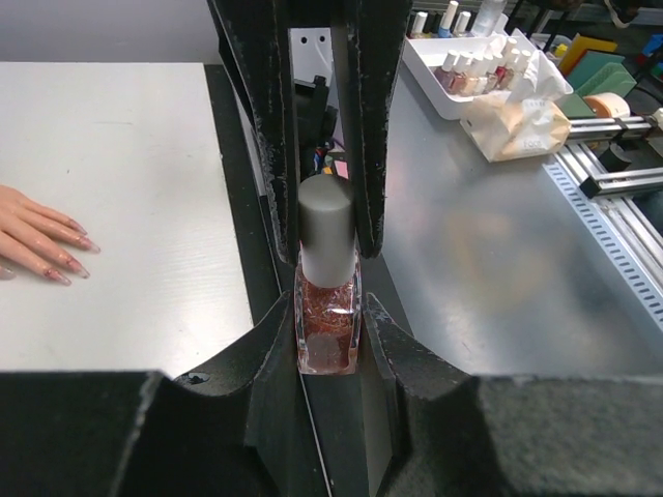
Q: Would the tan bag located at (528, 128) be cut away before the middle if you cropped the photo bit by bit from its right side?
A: yes
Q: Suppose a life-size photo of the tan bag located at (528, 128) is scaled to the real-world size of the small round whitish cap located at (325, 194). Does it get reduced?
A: yes
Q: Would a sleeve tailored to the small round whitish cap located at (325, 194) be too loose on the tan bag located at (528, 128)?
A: no
